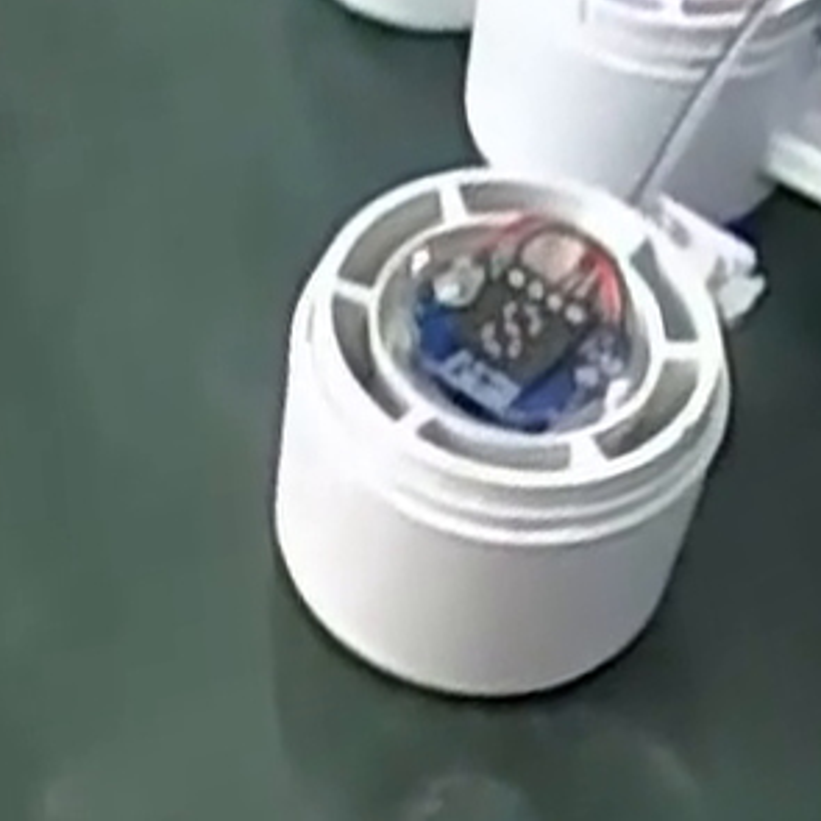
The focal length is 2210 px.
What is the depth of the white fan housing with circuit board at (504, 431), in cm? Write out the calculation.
Opposite edges: (500, 171), (500, 697)
Physical size ≈ 7.4 cm
Size in pixels = 697 - 171 = 526 px
Depth = focal length × physical size / size in pixels = 2210 × 7.4 / 526 = 31.1 cm
